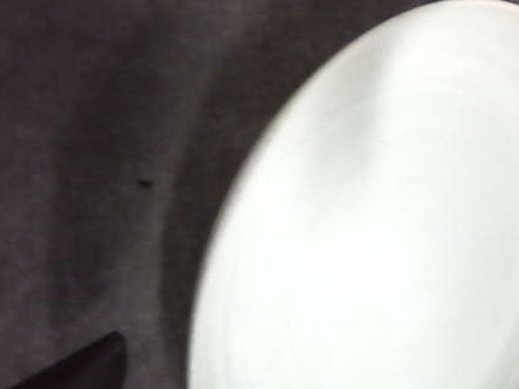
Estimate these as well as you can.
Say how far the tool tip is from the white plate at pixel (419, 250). The fingertips are 0.092 meters from the white plate at pixel (419, 250).
